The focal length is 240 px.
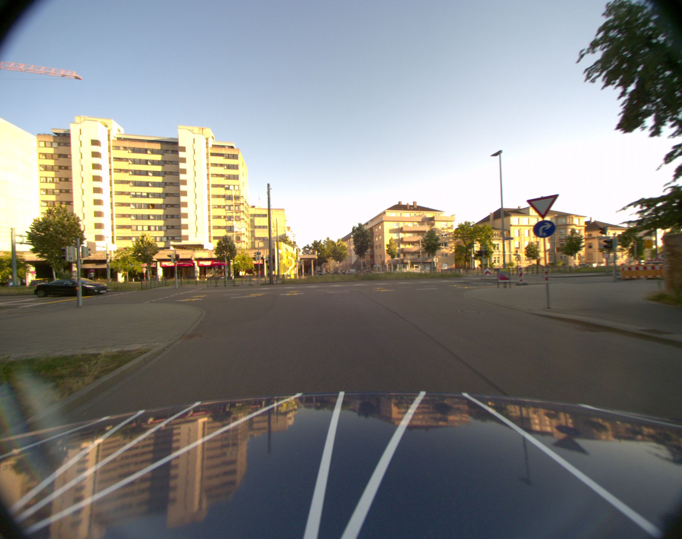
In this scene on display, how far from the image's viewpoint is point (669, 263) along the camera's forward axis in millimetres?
7641

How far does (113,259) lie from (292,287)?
48.9 meters

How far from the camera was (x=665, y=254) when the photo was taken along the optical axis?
7800mm

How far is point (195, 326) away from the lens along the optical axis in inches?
301

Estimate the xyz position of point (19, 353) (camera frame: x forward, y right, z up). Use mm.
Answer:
(5391, -7273, -1833)

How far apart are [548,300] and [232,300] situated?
1525 centimetres

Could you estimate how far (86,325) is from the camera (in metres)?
7.97

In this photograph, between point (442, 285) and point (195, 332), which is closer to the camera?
point (195, 332)

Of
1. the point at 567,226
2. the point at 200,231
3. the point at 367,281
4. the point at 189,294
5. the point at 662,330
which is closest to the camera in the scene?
the point at 662,330

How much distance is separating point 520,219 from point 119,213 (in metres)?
109

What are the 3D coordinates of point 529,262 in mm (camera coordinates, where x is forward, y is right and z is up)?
(72324, 56641, 3015)

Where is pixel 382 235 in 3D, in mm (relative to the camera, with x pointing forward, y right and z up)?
(63837, 10806, 9784)

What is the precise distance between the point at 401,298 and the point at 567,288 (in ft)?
36.0

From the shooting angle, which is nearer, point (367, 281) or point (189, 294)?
point (189, 294)

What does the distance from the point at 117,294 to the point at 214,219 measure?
4939 centimetres

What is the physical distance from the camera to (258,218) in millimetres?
72698

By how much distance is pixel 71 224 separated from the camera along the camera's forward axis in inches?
802

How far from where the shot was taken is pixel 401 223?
63620mm

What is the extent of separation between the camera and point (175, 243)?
55.3 m

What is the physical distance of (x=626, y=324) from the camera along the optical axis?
19.5 ft

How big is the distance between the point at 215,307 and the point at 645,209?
16.7 metres

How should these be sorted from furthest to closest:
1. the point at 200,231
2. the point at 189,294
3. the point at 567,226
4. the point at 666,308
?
the point at 567,226, the point at 200,231, the point at 189,294, the point at 666,308

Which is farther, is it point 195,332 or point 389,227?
point 389,227
